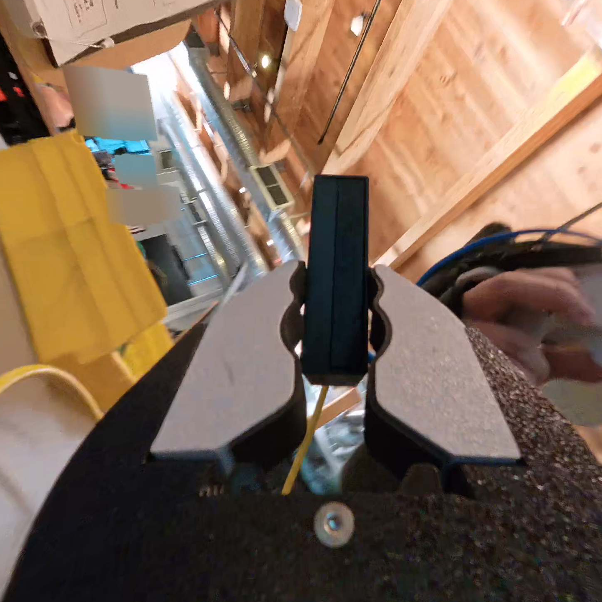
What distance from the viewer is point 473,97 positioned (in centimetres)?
243.4

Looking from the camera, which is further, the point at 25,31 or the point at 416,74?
the point at 416,74

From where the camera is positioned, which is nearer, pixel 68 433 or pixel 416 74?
pixel 68 433

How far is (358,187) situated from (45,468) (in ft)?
0.838

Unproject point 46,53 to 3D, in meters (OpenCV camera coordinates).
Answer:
(-0.251, -0.251, 0.367)

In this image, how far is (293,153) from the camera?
487.5cm

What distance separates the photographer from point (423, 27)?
7.832 ft

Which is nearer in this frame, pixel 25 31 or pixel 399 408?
pixel 399 408

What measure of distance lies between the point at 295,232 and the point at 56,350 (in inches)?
164.06

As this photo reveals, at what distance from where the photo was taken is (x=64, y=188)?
1.255ft

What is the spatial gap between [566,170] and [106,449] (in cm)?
288.6

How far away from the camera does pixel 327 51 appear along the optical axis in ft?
11.743

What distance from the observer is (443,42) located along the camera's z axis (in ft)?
8.121

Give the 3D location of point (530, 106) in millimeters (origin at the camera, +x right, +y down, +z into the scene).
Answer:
(1608, -1347, 2121)

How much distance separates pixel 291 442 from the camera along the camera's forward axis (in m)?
0.074

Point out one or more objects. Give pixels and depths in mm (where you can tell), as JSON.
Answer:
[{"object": "yellow bin", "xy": [61, 248], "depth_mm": 352}, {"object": "yellow cord", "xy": [305, 443]}, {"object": "blue cord", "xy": [492, 238]}, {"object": "switch", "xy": [338, 275], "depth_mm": 123}]

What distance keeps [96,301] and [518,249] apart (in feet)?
1.160

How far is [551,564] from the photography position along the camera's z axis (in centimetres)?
4.2
